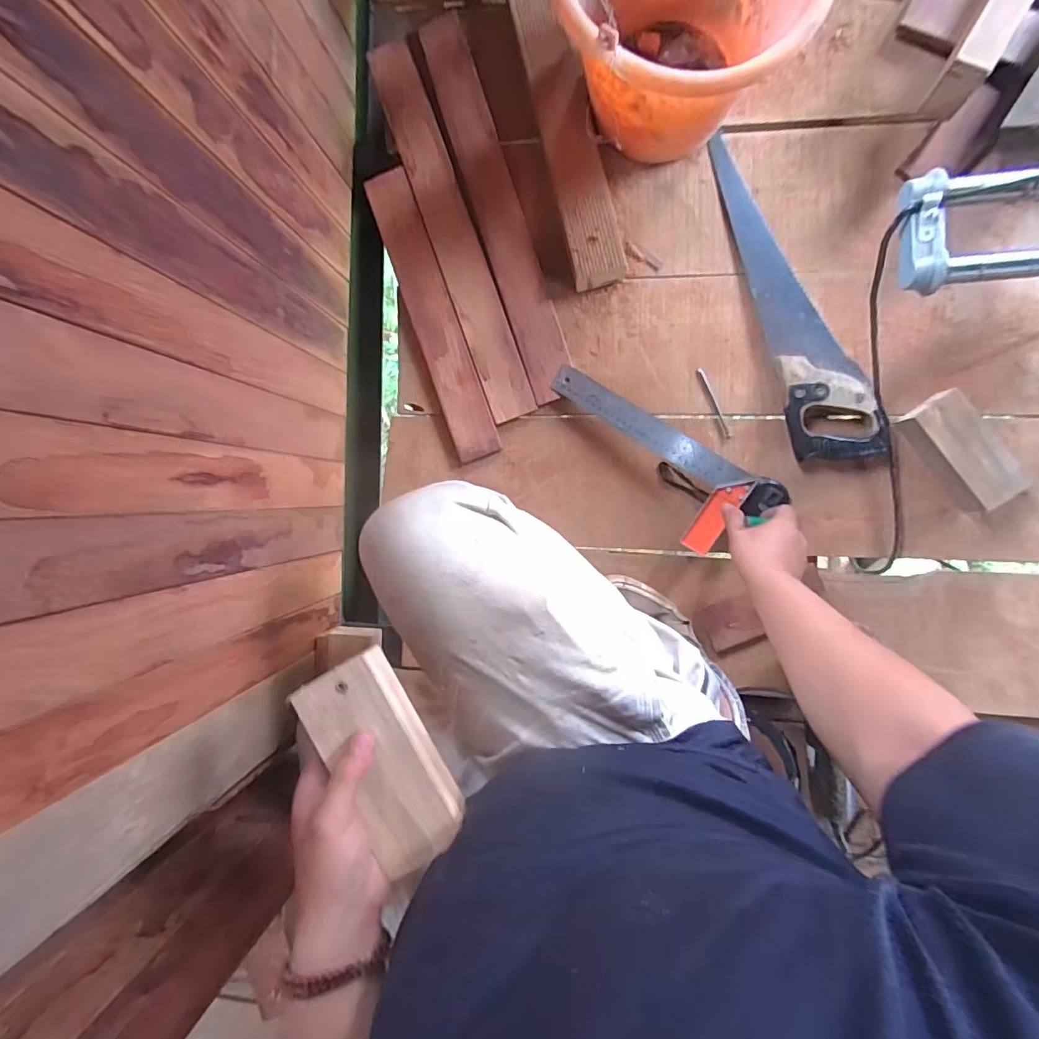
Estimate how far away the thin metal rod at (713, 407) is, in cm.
68.4
